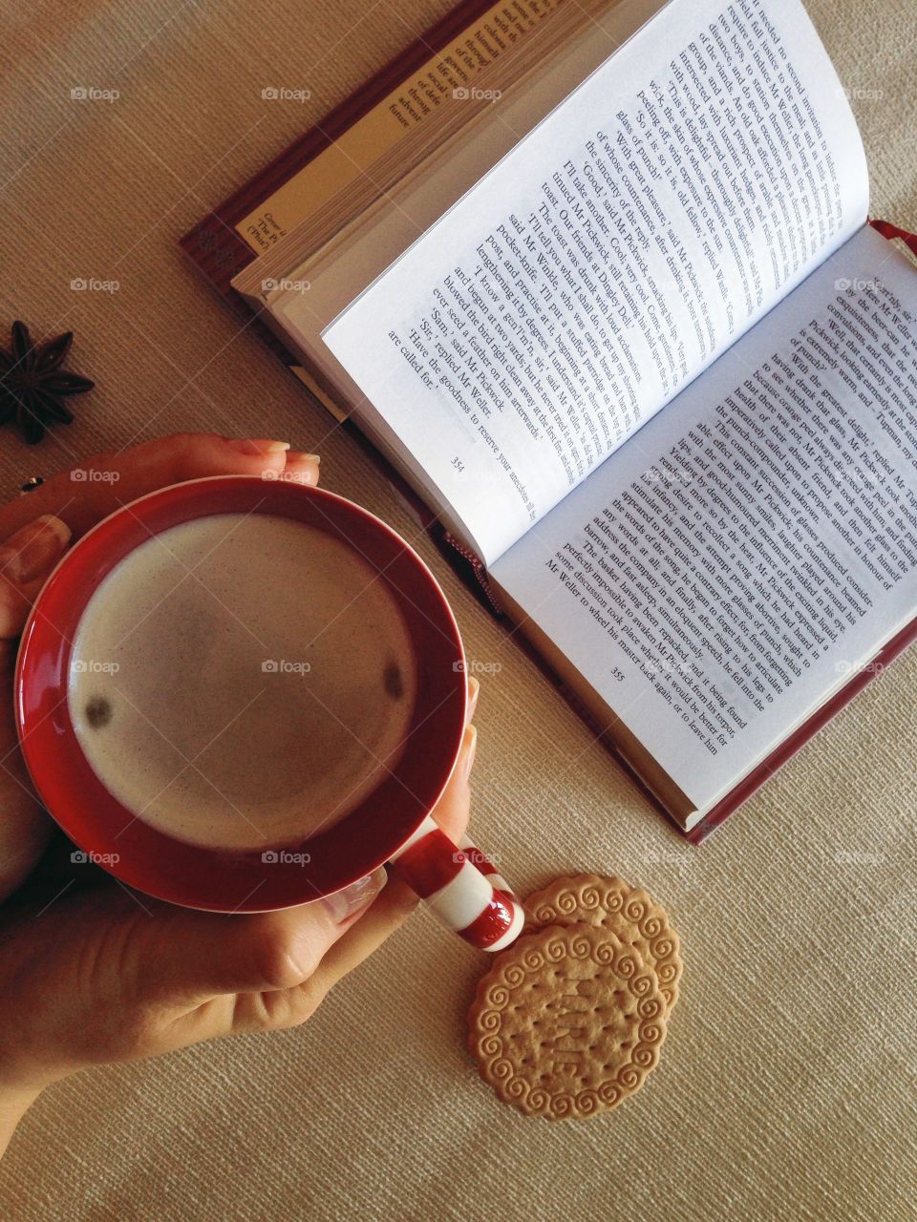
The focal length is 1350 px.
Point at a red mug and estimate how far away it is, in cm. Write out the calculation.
Pixel: (330, 846)
Edges: (44, 589), (521, 912)
Size in pixels = √((521 - 44)² + (912 - 589)²) = 576 px
True size ≈ 12.9 cm
Depth = focal length × true size / size in pixels = 1350 × 12.9 / 576 = 30.2 cm
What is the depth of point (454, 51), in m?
0.366
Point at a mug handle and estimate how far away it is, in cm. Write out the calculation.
Pixel: (459, 887)
Edges: (410, 838), (515, 939)
Size in pixels = √((515 - 410)² + (939 - 838)²) = 146 px
True size ≈ 3.3 cm
Depth = focal length × true size / size in pixels = 1350 × 3.3 / 146 = 30.5 cm
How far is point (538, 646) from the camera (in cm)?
37.8
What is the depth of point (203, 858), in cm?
30.9
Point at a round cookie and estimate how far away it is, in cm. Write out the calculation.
Pixel: (566, 1023)
Edges: (496, 1089), (637, 957)
Size in pixels = √((637 - 496)² + (1089 - 957)²) = 193 px
True size ≈ 5.6 cm
Depth = focal length × true size / size in pixels = 1350 × 5.6 / 193 = 39.2 cm
